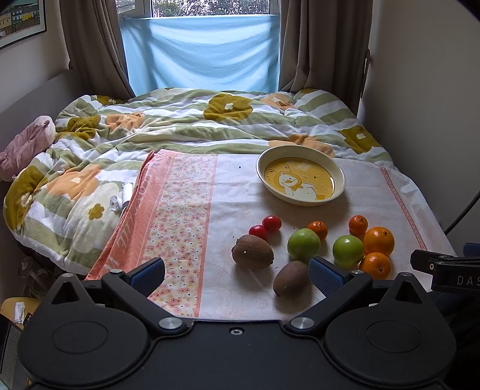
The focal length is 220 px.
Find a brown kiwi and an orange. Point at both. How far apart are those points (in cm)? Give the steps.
Brown kiwi: pixel (252, 252), depth ≈ 31.6 cm
Orange: pixel (375, 263), depth ≈ 28.9 cm
Gap across the image ≈ 19.3 cm
Depth gap = 31.6 − 28.9 = 2.7 cm
Distance = √(gap across the image² + depth gap²) = √(19.3² + 2.7²) = 19.5 cm
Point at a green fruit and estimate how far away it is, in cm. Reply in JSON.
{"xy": [349, 253], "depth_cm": 30.9}
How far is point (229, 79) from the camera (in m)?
1.45
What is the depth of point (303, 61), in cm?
108.5
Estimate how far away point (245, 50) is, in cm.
129.8
